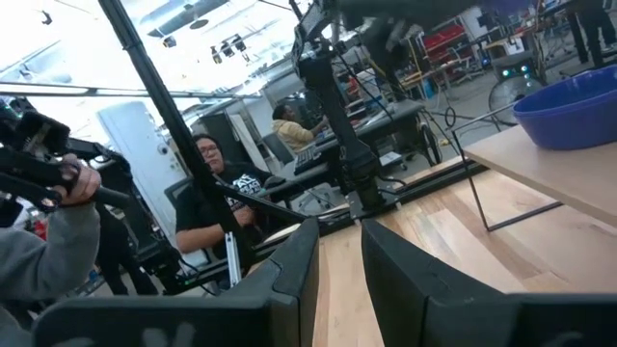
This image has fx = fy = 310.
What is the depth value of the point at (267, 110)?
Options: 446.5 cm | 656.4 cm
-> 446.5 cm
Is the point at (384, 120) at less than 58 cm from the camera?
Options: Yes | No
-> No
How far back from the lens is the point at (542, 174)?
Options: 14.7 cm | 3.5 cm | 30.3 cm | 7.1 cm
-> 30.3 cm
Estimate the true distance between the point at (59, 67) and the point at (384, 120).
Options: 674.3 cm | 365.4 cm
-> 365.4 cm
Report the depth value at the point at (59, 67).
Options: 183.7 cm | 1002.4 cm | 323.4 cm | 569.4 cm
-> 323.4 cm
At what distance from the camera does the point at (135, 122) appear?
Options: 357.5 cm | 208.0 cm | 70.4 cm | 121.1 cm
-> 357.5 cm
